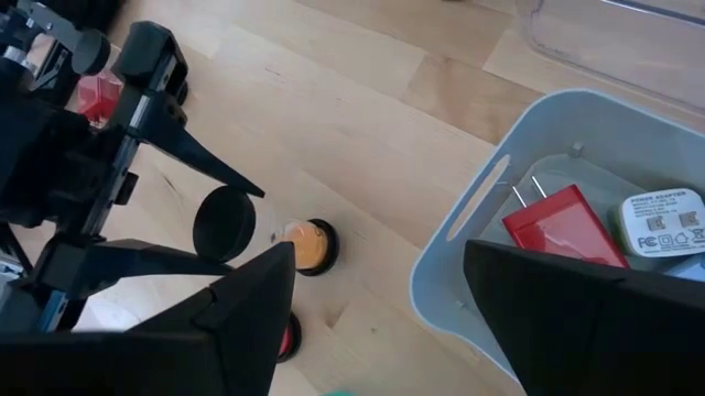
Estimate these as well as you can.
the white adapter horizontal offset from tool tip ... Right: 141 millimeters
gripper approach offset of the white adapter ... 60 millimeters
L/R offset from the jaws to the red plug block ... Right: 110 millimeters
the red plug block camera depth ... 203 millimeters
